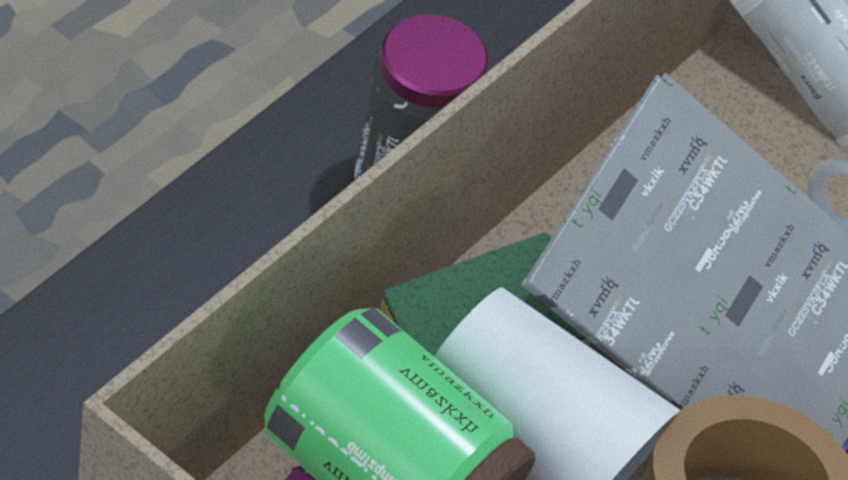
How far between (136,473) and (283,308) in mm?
151

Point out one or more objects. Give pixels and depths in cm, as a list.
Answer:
- cup (555, 392): 127.4 cm

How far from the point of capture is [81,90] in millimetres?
2461

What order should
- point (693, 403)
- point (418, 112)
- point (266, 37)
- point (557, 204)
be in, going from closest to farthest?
point (693, 403)
point (418, 112)
point (557, 204)
point (266, 37)

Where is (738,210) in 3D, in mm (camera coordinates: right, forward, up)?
(171, 1375, 16)

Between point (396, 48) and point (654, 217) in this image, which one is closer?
point (654, 217)

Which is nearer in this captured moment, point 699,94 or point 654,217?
point 654,217

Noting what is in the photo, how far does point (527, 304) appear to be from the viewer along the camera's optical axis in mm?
1372

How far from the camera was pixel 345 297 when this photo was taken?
1.40m

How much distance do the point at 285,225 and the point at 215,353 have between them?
23.3cm

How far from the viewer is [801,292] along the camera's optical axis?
1389 millimetres

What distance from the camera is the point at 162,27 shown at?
252.7 centimetres

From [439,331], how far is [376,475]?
0.15 meters

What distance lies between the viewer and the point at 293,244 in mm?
1291

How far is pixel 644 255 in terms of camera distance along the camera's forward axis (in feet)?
4.42

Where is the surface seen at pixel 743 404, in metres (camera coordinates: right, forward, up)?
(0.165, 1.309, -0.085)

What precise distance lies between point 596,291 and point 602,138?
0.892 feet

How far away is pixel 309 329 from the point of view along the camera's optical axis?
1.38 m
